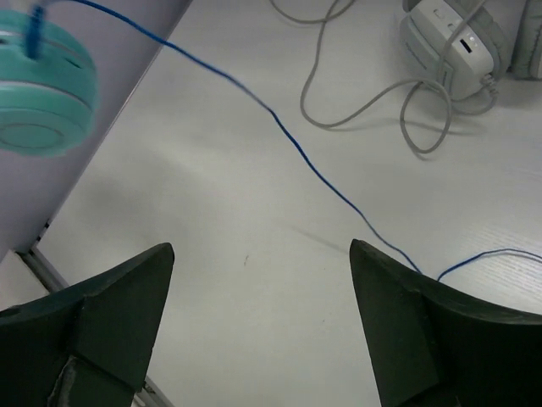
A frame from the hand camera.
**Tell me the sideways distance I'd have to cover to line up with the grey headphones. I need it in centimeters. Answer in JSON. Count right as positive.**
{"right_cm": 22.5}

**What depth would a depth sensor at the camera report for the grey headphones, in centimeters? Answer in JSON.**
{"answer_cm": 28.8}

